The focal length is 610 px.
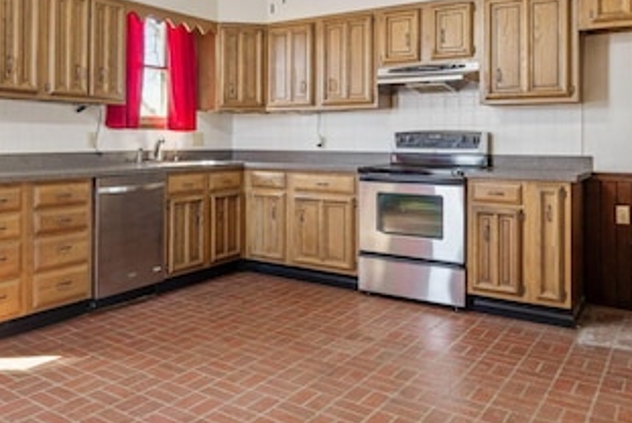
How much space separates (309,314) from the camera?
4.23 meters

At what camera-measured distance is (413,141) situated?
508cm

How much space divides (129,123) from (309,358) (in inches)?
104

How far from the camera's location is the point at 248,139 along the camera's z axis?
6072 millimetres

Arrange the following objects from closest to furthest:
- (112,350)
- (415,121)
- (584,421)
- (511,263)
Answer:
(584,421), (112,350), (511,263), (415,121)

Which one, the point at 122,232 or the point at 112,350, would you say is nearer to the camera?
the point at 112,350

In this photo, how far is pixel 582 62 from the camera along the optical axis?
14.5 ft

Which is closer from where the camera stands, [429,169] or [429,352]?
[429,352]

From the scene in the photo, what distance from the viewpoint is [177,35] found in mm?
5318

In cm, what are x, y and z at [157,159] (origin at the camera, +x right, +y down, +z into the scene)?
(-140, -46, 522)

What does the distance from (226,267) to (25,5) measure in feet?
8.78

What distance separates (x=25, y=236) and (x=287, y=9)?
3184 mm

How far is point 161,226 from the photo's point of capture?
456cm

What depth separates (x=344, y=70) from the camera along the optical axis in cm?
522

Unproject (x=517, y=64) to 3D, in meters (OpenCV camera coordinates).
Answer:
(1.44, -1.08, 4.44)

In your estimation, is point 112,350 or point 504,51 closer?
point 112,350

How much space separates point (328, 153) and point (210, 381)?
302 cm

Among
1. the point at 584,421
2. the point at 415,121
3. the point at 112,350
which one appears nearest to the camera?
the point at 584,421

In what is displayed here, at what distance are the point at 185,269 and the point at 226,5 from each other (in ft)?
8.25

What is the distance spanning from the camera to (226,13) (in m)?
5.56

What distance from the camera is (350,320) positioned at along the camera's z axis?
412 cm

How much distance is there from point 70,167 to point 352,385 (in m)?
2.77

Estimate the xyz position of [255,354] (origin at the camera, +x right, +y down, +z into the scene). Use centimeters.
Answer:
(-35, 79, 342)
